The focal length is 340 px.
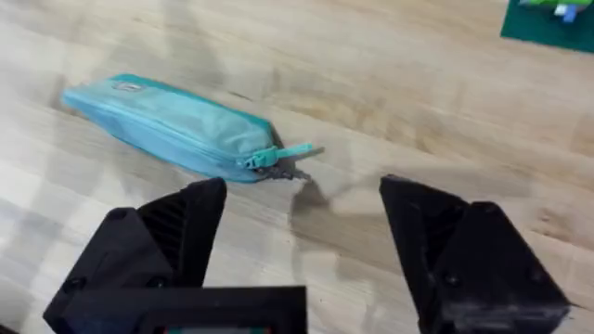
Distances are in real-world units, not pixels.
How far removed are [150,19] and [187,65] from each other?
0.273 feet

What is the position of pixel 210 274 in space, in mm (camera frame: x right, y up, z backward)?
(-108, -133, -404)

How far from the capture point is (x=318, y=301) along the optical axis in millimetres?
380

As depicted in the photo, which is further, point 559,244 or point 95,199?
point 95,199

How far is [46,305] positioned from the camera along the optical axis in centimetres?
43.4

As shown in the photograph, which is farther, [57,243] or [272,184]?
[57,243]

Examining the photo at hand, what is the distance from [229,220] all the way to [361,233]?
15.5 cm

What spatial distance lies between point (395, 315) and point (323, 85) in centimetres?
26.8

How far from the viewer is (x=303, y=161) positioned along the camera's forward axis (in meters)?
0.394

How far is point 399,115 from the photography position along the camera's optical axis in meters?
0.379

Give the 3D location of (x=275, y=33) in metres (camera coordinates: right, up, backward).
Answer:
(-0.032, 0.155, -0.410)

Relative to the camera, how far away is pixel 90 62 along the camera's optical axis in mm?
450

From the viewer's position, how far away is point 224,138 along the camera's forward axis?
1.083 feet

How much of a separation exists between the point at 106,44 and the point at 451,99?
17.24 inches

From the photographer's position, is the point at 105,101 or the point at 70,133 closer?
the point at 105,101

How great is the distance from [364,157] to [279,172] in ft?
0.320

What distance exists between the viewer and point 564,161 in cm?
34.9

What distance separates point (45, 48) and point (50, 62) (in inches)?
0.88

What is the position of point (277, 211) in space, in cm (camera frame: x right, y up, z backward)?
(-2.7, -5.8, -39.5)

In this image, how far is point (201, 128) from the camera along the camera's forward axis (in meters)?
0.337

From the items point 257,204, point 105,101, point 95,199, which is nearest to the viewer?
point 105,101

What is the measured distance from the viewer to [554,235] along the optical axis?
346mm

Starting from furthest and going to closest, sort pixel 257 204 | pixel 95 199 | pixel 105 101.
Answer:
pixel 95 199, pixel 257 204, pixel 105 101
